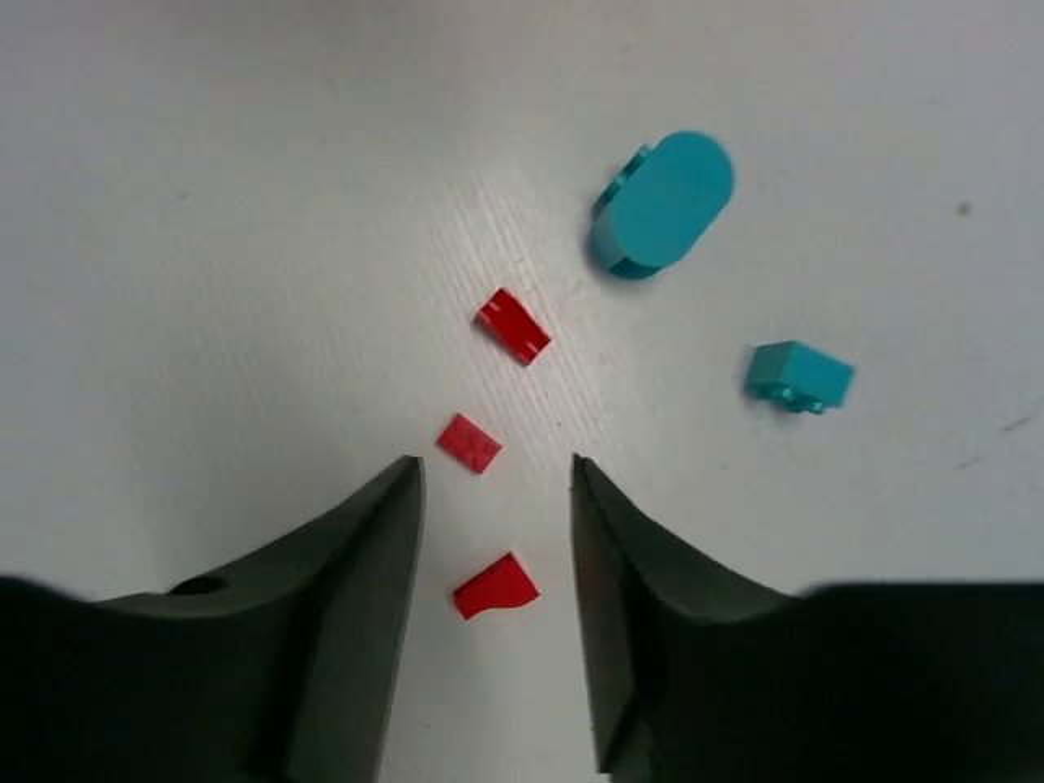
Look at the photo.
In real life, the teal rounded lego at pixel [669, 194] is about 6.9 centimetres long.
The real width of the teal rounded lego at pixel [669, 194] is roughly 4.2 centimetres.
